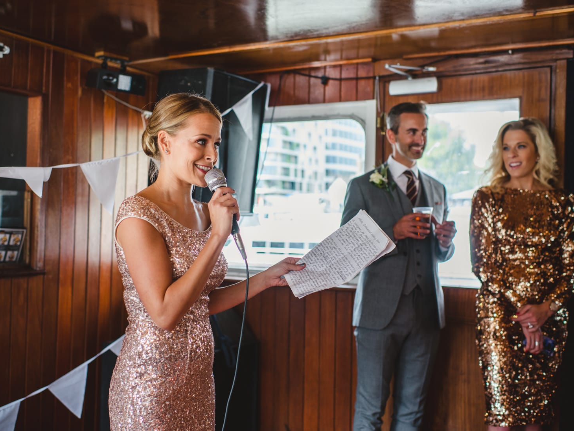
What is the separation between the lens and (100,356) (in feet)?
10.9

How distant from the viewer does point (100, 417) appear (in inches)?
119

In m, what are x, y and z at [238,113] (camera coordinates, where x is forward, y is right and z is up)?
(3.23, -0.29, 0.61)

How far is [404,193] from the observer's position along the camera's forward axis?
266 centimetres

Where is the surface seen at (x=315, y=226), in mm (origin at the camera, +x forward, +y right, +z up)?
(3464, 183, -68)

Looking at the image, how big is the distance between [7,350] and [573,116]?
3.28 m

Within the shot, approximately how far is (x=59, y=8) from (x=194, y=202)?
1.41 metres

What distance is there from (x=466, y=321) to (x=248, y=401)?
139 cm

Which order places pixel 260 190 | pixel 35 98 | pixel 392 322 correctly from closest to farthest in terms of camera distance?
pixel 392 322, pixel 35 98, pixel 260 190

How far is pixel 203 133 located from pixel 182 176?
0.14 m

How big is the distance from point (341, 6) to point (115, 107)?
1.67m

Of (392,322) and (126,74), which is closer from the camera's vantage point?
(392,322)

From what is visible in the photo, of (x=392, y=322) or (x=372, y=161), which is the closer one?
(x=392, y=322)

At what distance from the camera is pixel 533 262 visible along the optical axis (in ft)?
7.96

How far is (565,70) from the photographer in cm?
290

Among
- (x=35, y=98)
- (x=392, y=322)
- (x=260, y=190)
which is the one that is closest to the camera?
(x=392, y=322)

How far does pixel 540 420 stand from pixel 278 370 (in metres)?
1.57

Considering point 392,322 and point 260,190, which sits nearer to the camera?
point 392,322

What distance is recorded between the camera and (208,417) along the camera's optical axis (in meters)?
1.61

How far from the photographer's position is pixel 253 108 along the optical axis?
3.37 meters

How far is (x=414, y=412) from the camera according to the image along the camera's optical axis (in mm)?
2647

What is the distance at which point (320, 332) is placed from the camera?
3.35 metres

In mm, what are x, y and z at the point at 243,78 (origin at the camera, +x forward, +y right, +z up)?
(3270, -263, 837)
